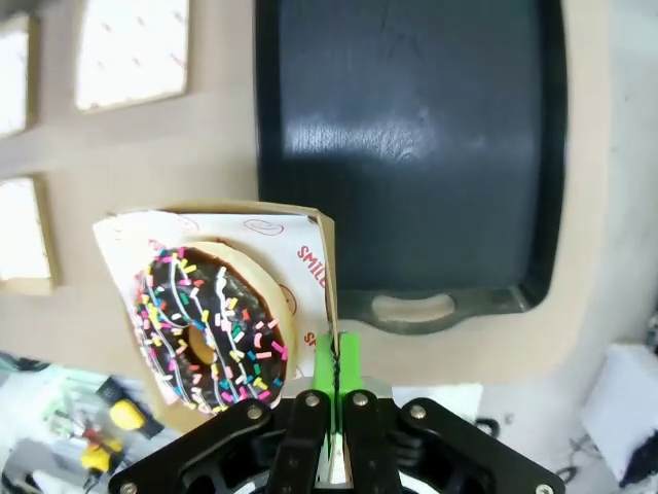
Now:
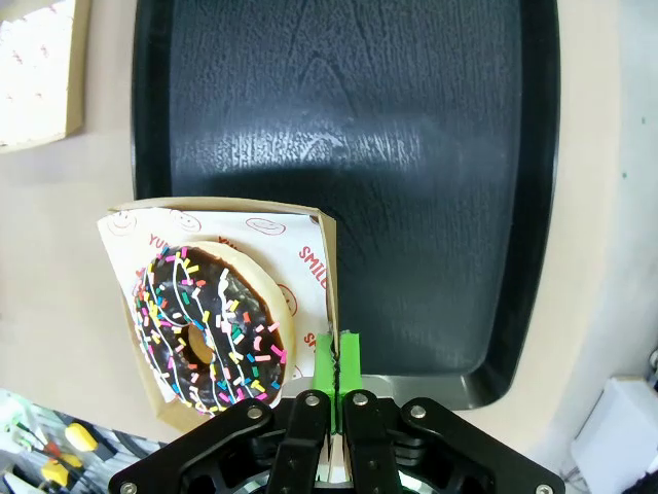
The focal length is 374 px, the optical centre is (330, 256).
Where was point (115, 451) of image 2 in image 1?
[162, 427]
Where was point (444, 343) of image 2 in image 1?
[495, 259]
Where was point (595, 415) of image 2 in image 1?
[600, 380]
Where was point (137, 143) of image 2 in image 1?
[256, 98]
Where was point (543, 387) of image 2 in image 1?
[570, 301]
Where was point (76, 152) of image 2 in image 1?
[177, 112]
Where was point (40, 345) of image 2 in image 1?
[114, 304]
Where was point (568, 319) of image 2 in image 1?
[584, 241]
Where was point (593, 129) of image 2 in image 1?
[590, 94]
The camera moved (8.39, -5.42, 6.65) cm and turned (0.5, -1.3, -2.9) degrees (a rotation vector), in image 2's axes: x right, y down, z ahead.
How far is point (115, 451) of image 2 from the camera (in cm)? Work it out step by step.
Match in image 1: (162, 427)
Lens distortion: too large to triangulate
Estimated depth ≈ 58.0 cm
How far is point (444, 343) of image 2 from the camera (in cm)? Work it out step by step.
Match in image 1: (495, 259)
Lens distortion: too large to triangulate
Estimated depth ≈ 28.4 cm
